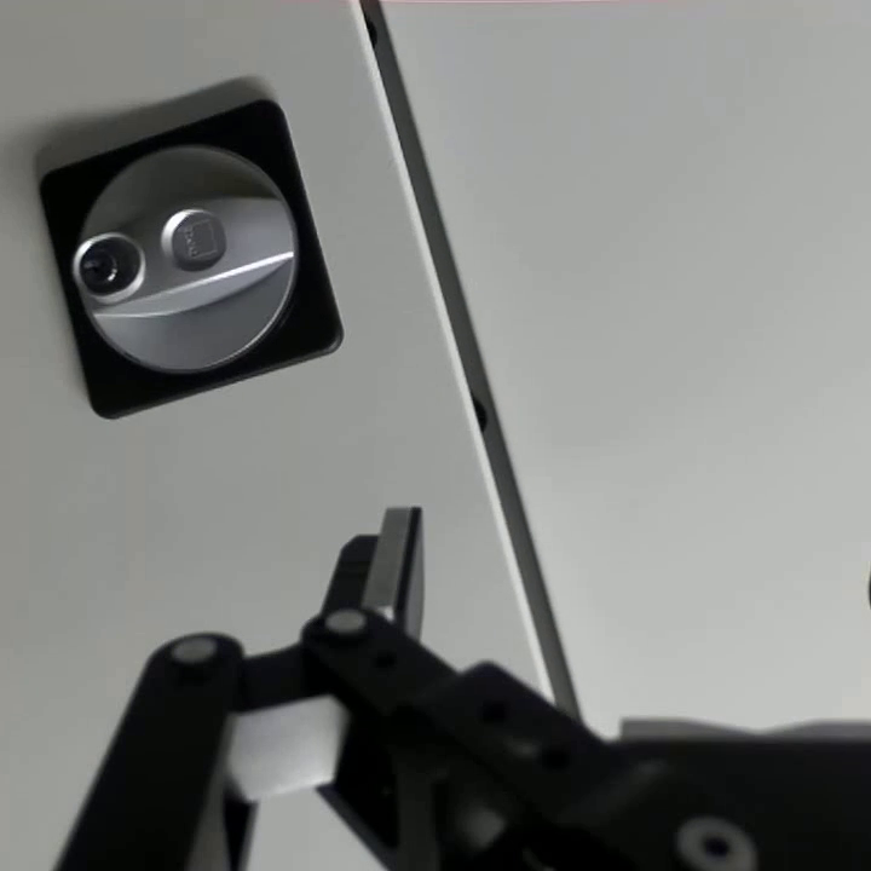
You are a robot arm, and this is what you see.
How far off is the black square plate at 192,261 from whoever took this picture in m? No need to be exact. Leave out the unit. Answer: 0.27
Does the black square plate at 192,261 measure less than 0.19 metres from side to side? Yes or no? Answer: yes
